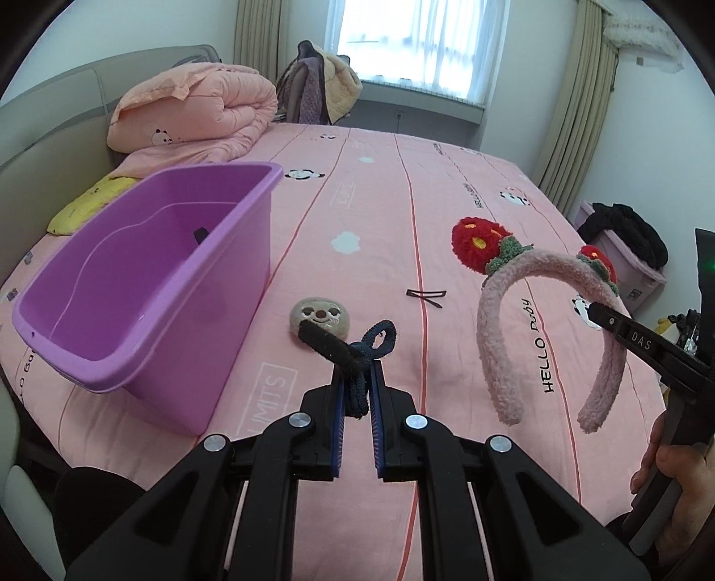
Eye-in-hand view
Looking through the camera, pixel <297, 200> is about 0.653 metres away.
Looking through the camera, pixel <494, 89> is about 1.586 metres away.
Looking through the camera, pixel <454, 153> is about 1.207 metres away.
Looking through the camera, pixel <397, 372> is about 0.341 metres away.
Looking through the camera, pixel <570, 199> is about 1.885 metres away.
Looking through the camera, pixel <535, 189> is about 1.021 metres away.
